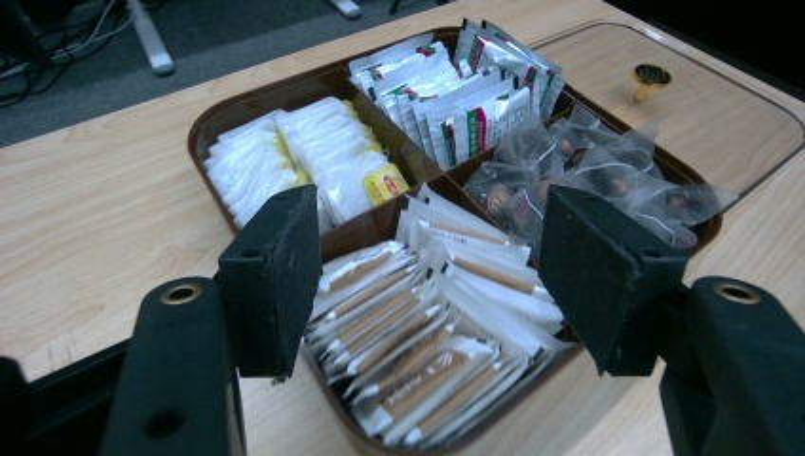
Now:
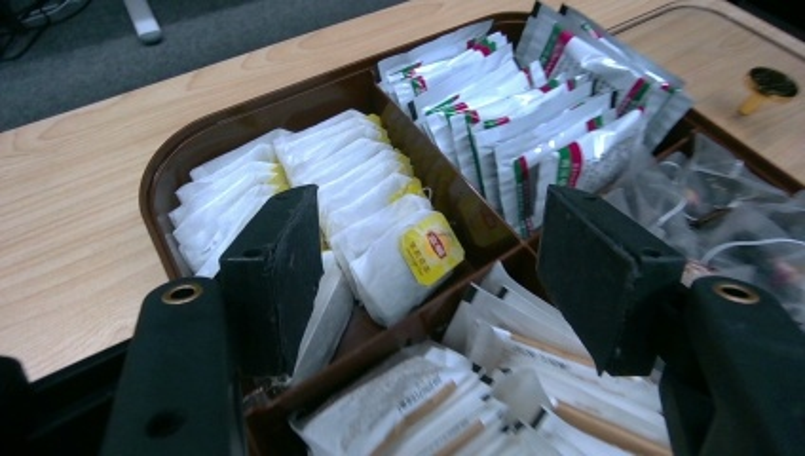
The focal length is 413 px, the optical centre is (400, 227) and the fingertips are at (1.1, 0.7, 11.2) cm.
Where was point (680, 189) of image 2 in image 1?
[557, 139]
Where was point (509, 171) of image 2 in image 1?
[438, 131]
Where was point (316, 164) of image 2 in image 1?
[304, 131]
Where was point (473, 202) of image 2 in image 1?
[418, 158]
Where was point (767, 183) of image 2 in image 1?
[617, 133]
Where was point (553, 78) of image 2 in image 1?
[476, 71]
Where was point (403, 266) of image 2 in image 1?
[366, 198]
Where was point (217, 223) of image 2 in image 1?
[236, 168]
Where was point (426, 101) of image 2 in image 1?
[382, 87]
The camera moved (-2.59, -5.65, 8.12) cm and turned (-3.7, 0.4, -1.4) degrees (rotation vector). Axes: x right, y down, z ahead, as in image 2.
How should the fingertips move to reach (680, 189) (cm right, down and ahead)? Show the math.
In image 1: (557, 139)
Lens distortion: small
With the camera's turn undone = (557, 139) rotated by (3.7, -0.4, 1.4) degrees = (559, 115)
Disparity in x = 559 − 680 = -121 px
Pixels from centre = 559 − 400 = 159 px
Depth = (focal length × move right − pixels from centre × move ahead) / disparity = (413 × (-2.59) − 159 × 8.12) / (-121) = (-1069.67 − 1291.08) / (-121) = -2360.75 / (-121) = 19.5 cm
Right of the camera ≈ 13.4 cm
Down from the camera ≈ -1.8 cm
Offset = (right, down, depth) − fingertips = (13.4, -1.8, 19.5) − (1.1, 0.7, 11.2) = (12.3, -2.5, 8.3) cm
Would closing now pinch that exact spot? no
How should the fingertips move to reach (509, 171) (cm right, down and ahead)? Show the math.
In image 1: (438, 131)
Lens distortion: small
With the camera's turn undone = (438, 131) rotated by (3.7, -0.4, 1.4) degrees = (438, 103)
Disparity in x = 438 − 509 = -71 px
Pixels from centre = 438 − 400 = 38 px
Depth = (focal length × move right − pixels from centre × move ahead) / disparity = (413 × (-2.59) − 38 × 8.12) / (-71) = (-1069.67 − 308.56) / (-71) = -1378.23 / (-71) = 19.4 cm
Right of the camera = (x − centre x) × depth / focal length = (509 − 400) × 19.4 / 413 = 5.1 cm
Down from the camera = (y − centre y) × depth / focal length = (171 − 227) × 19.4 / 413 = -2.6 cm
Offset = (right, down, depth) − fingertips = (5.1, -2.6, 19.4) − (1.1, 0.7, 11.2) = (4.0, -3.3, 8.2) cm
Would closing now pinch that exact spot? no
